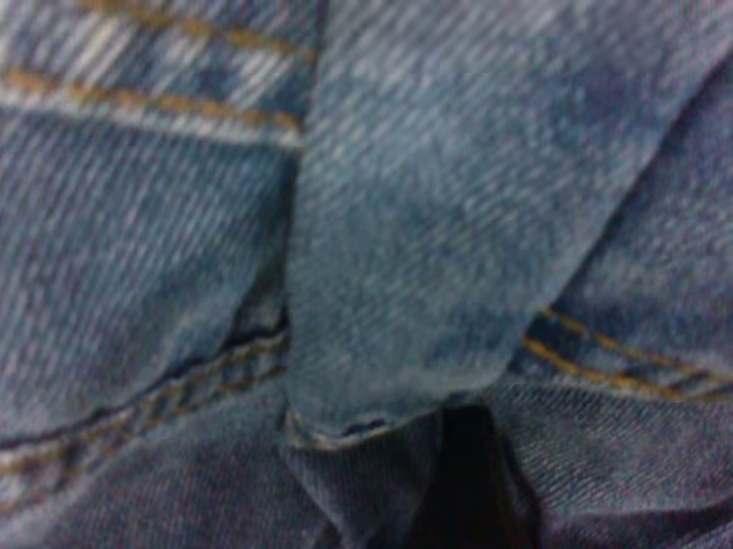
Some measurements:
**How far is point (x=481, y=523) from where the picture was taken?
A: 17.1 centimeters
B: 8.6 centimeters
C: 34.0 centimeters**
B: 8.6 centimeters

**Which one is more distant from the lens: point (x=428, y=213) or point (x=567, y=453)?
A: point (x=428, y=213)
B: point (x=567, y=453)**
B: point (x=567, y=453)

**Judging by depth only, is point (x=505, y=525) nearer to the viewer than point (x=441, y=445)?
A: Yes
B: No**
A: Yes

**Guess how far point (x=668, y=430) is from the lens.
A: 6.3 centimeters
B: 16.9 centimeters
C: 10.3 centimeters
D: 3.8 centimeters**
C: 10.3 centimeters

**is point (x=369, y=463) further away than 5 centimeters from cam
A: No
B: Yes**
B: Yes

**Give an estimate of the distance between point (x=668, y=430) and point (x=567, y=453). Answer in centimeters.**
1.5 centimeters

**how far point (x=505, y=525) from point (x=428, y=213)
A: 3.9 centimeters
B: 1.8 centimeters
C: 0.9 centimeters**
A: 3.9 centimeters

